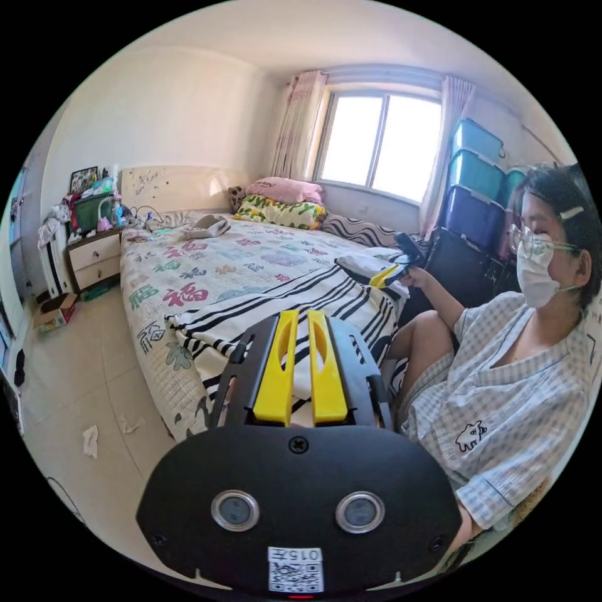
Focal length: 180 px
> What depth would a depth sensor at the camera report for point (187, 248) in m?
about 0.7 meters
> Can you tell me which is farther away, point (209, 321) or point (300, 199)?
point (300, 199)
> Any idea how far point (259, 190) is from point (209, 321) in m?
about 2.0 meters
